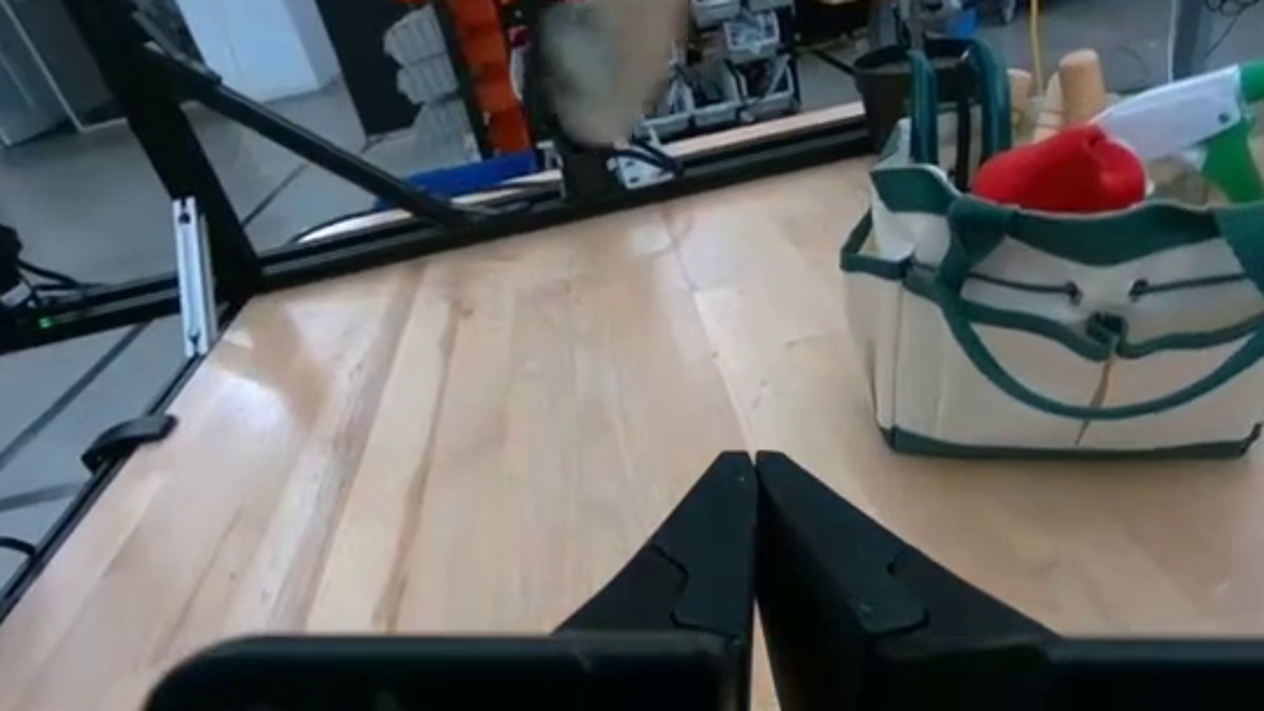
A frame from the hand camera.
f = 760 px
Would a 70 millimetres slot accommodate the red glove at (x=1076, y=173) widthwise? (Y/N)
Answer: Y
